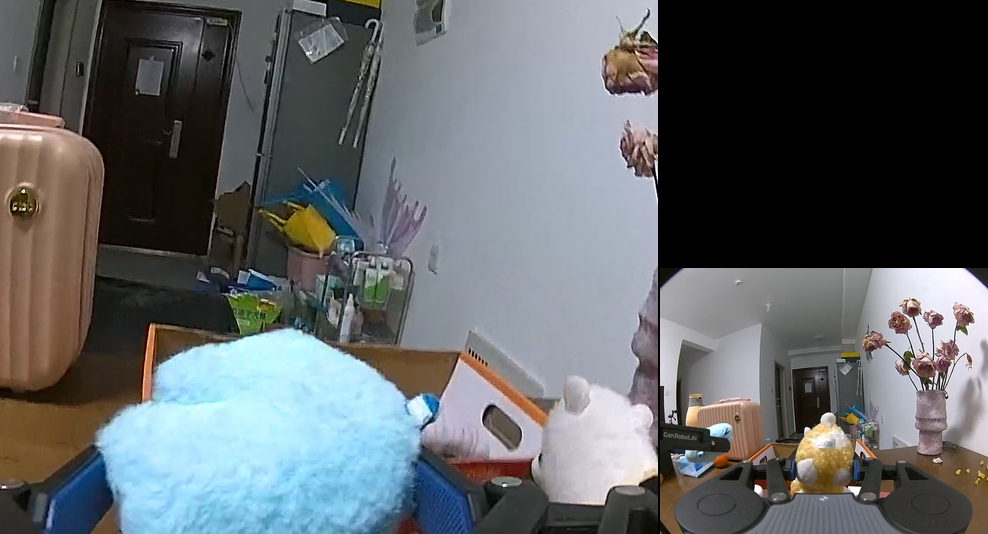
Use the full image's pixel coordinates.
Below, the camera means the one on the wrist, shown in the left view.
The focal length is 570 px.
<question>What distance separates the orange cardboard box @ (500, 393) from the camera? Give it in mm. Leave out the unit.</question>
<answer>522</answer>
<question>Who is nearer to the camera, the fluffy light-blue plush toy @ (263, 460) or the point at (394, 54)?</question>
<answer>fluffy light-blue plush toy @ (263, 460)</answer>
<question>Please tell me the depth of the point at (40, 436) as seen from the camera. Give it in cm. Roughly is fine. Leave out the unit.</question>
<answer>40</answer>
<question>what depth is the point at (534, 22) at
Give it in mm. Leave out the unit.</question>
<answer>1446</answer>
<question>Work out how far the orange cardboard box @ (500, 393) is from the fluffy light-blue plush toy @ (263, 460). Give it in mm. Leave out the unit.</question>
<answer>449</answer>
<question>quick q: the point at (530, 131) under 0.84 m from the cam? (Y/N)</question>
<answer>N.</answer>
